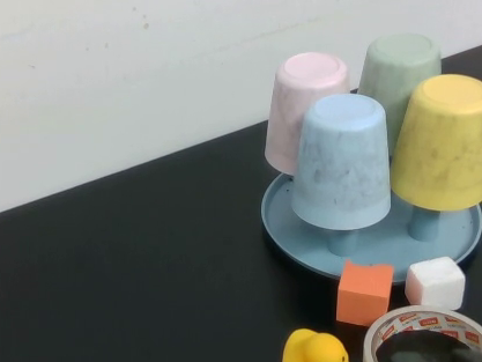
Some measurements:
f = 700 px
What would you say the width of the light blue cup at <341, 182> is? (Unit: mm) 65mm
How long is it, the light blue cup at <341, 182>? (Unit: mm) 104mm
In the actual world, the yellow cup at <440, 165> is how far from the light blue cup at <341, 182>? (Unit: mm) 74mm
